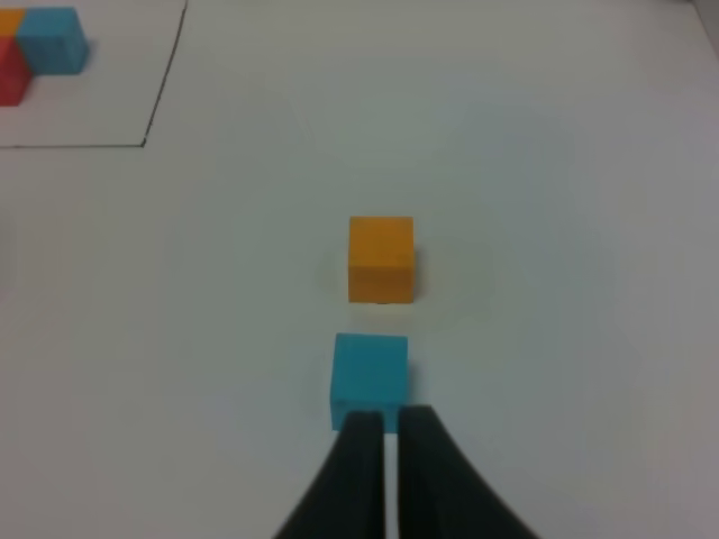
Is pixel (190, 459) more in the foreground than pixel (42, 119)?

yes

What's the z-distance of pixel (327, 276) from the camera in metres? Digits only.

0.46

How much distance separates the camera from pixel (14, 47) in metres? Digits only.

0.55

pixel (617, 446) or pixel (321, 195) nearer to camera

pixel (617, 446)

So how far away from us is pixel (273, 209) in this picture in metres? Digits only.

0.49

Please estimate how far pixel (14, 47) lies from pixel (42, 119). (in metres) Digits only.

0.06

